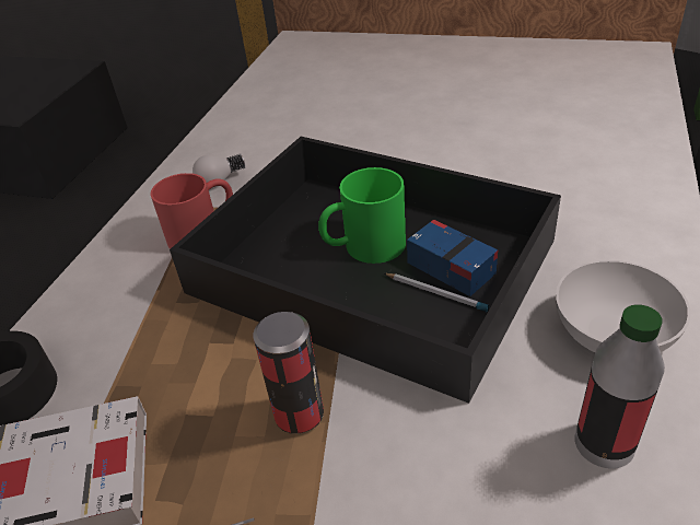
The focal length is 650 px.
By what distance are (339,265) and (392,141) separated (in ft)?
1.085

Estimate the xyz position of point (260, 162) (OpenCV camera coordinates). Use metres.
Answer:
(-0.150, -0.169, 1.094)

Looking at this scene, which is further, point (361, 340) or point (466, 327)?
point (466, 327)

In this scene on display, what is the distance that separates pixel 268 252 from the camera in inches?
35.59

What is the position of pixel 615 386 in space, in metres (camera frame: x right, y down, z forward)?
(0.224, 0.105, 0.547)

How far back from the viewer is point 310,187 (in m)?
1.018

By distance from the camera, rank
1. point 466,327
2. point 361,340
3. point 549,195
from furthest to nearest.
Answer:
point 549,195, point 466,327, point 361,340

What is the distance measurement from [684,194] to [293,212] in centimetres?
56.6

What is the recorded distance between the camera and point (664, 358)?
712 mm

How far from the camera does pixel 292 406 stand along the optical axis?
64.0 cm

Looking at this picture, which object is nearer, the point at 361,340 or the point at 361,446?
the point at 361,446

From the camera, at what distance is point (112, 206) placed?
2498 mm

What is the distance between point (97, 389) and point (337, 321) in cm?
28.8

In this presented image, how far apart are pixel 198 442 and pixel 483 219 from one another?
1.580 ft

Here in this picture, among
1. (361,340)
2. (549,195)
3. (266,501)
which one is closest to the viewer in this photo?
(266,501)

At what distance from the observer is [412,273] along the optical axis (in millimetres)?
845

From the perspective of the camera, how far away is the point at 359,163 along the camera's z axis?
3.149 feet

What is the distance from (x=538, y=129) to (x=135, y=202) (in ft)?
2.225

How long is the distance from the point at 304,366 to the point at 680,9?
1.127 m

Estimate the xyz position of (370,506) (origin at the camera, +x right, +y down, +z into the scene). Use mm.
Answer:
(19, 229, 609)

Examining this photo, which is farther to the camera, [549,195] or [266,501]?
[549,195]

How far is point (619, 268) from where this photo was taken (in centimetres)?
76.2

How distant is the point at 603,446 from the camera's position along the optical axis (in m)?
0.600
